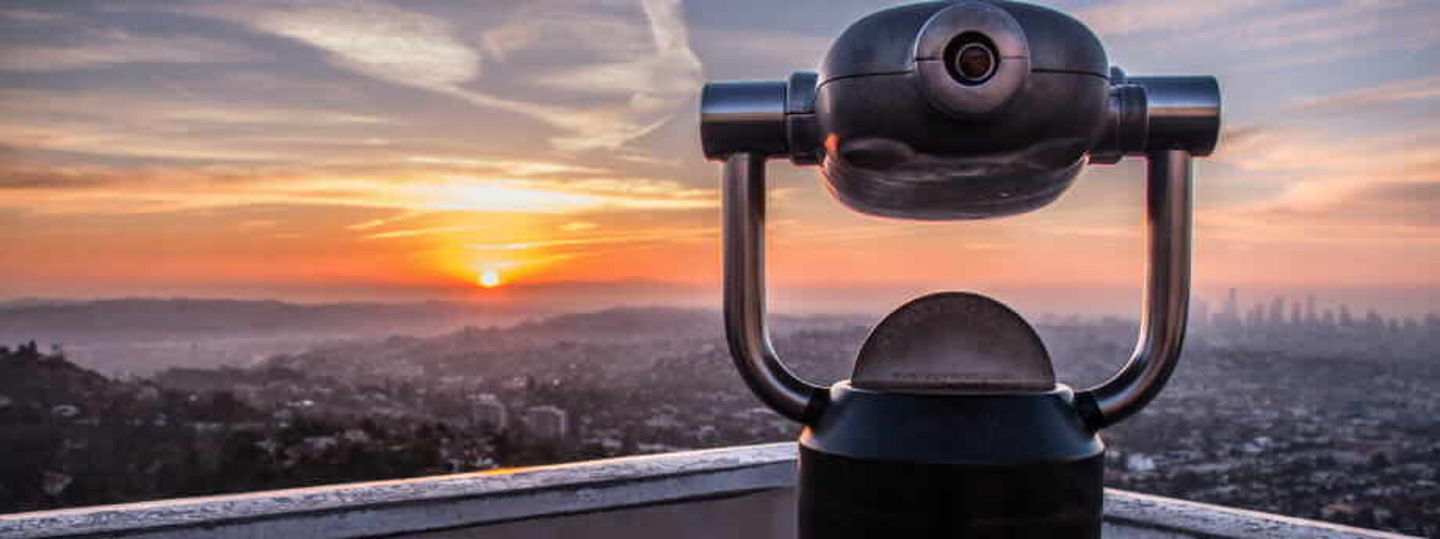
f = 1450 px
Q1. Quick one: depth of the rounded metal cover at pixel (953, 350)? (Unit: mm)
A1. Somewhere near 1106 mm.

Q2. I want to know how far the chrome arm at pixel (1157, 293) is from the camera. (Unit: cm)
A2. The chrome arm at pixel (1157, 293) sits about 111.4 cm away.

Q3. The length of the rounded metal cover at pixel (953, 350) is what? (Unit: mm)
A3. Roughly 144 mm.

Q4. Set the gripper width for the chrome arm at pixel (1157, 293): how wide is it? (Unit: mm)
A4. Close to 32 mm.

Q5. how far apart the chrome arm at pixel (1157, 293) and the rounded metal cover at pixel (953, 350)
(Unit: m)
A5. Approximately 0.164 m.

